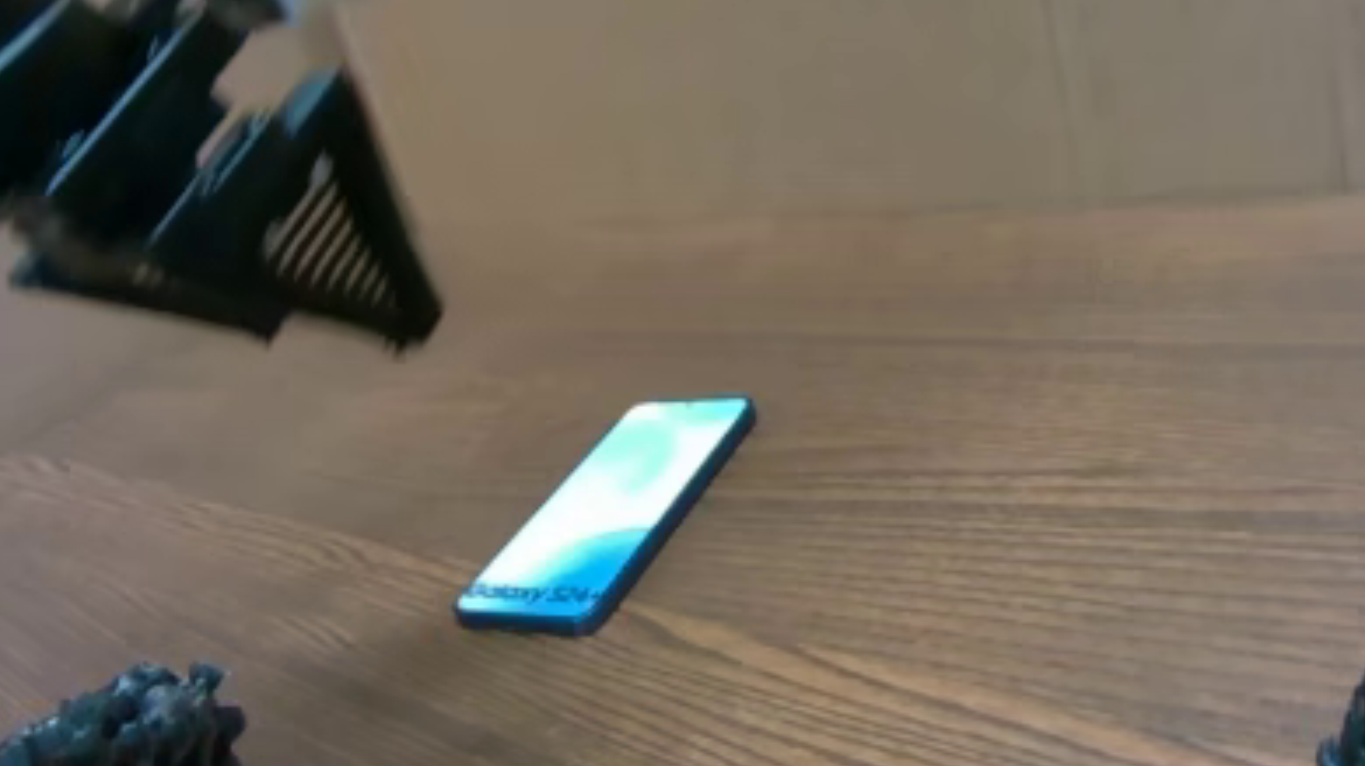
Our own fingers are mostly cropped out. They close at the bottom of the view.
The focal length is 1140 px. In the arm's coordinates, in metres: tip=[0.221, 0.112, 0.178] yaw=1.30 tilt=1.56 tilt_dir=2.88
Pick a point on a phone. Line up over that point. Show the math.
Phone: pixel (554, 585)
Where the gripper would land: below the picture
Offset right in the picture ≈ -0.154 m
Offset up in the picture ≈ 0.298 m
Picture right, in the arm's axes = (cos(yaw), sin(yaw)) = (cos(1.30), sin(1.30)) = (0.267, 0.964)
Picture up, in the arm's axes = (-sin(yaw), cos(yaw)) = (-0.964, 0.267)
Move = offset right × picture right + offset up × picture up = -0.154 × (0.267, 0.964) + 0.298 × (-0.964, 0.267) = (-0.328, -0.069) m
New position = tip + move = (0.221, 0.112) + (-0.328, -0.069) = (-0.107, 0.043) m
Length of the move = √((-0.328)² + (-0.069)²) = 0.335 m
Lined up to begin with (within 0.02 m)? 0.335 ≥ 0.02, so no
